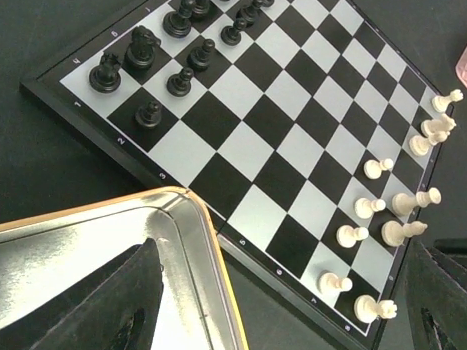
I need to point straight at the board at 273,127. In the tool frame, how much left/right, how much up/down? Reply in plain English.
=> Move the gripper 0.4 in to the left and 2.0 in down.
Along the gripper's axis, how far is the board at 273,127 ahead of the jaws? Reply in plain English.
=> Around 7.5 in forward.
